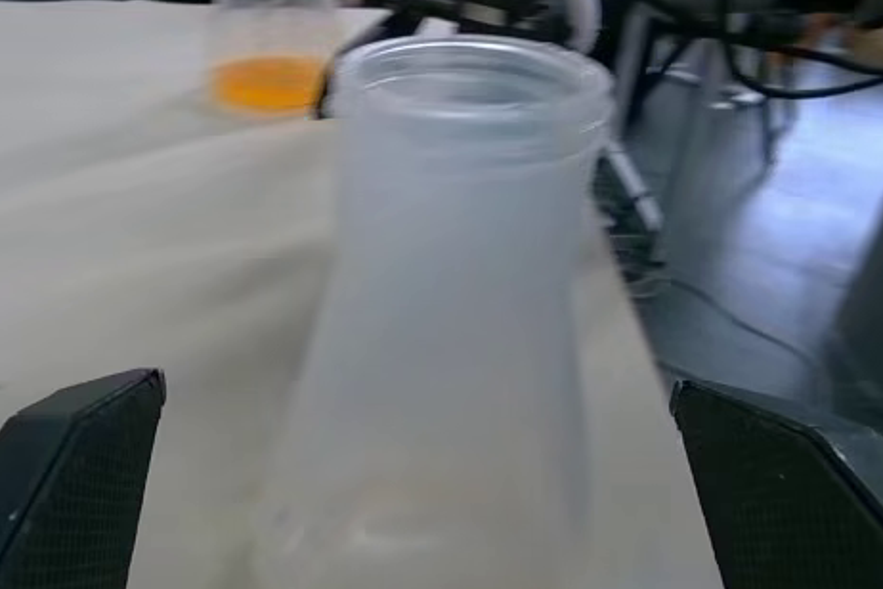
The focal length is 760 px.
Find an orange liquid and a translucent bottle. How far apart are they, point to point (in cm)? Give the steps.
Orange liquid: pixel (260, 83), depth ≈ 47.9 cm
Translucent bottle: pixel (274, 23), depth ≈ 45.5 cm
Gap across the image ≈ 3.0 cm
Depth gap = 47.9 - 45.5 = 2.4 cm
Straight-line distance = √(gap across the image² + depth gap²) = √(3.0² + 2.4²) = 3.8 cm
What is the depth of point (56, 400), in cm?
8.3
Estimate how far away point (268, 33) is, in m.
0.459
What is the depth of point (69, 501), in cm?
6.9
